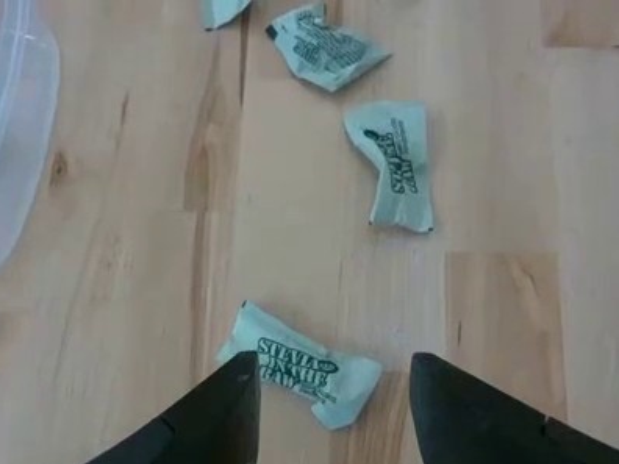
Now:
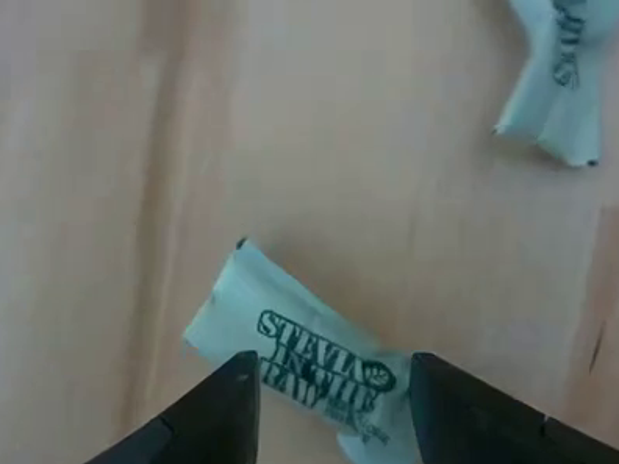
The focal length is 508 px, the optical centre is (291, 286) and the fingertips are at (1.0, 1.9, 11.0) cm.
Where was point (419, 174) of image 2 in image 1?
[339, 250]
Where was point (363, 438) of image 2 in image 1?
[322, 401]
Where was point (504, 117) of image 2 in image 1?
[371, 215]
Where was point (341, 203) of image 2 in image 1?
[298, 273]
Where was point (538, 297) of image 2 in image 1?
[418, 310]
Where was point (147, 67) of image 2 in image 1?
[188, 219]
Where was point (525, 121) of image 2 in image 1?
[383, 216]
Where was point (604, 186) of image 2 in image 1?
[444, 239]
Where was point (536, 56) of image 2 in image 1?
[381, 182]
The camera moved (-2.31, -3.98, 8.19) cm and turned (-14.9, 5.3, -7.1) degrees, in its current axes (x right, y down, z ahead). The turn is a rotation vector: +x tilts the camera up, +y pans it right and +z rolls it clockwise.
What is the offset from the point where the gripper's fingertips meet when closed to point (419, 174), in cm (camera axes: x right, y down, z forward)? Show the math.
In image 1: (339, 250)
Lens distortion: small
Without the rotation = (339, 250) rotated by (14.9, -5.3, 7.1) degrees = (306, 116)
Disparity in x = 306 - 419 = -113 px
Pixels from centre = 306 - 291 = 15 px
Depth = (focal length * move right - pixels from centre * move ahead) / disparity = (508 * (-2.31) - 15 * 8.19) / (-113) = (-1173.48 - 122.85) / (-113) = -1296.33 / (-113) = 11.5 cm
Right of the camera = (x - centre x) * depth / focal length = (419 - 291) * 11.5 / 508 = 2.9 cm
Down from the camera = (y - centre y) * depth / focal length = (174 - 286) * 11.5 / 508 = -2.5 cm
From the fingertips = (right, down, depth) - fingertips = (2.9, -2.5, 11.5) - (1.0, 1.9, 11.0) = (1.9, -4.4, 0.5) cm
Between the fingers? no
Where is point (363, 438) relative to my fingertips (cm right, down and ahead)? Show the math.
In image 1: (322, 401)
Lens distortion: small
Without the rotation = (322, 401) rotated by (14.9, -5.3, 7.1) degrees = (269, 267)
Disparity in y = 267 - 438 = -171 px
Pixels from centre = 267 - 286 = -19 px
Depth = (focal length * move down - pixels from centre * move ahead) / disparity = (508 * (-3.98) - (-19) * 8.19) / (-171) = (-2021.84 - (-155.61)) / (-171) = -1866.23 / (-171) = 10.9 cm
Right of the camera = (x - centre x) * depth / focal length = (363 - 291) * 10.9 / 508 = 1.5 cm
Down from the camera = (y - centre y) * depth / focal length = (438 - 286) * 10.9 / 508 = 3.3 cm
From the fingertips = (right, down, depth) - fingertips = (1.5, 3.3, 10.9) - (1.0, 1.9, 11.0) = (0.5, 1.4, -0.1) cm
Between the fingers? maybe
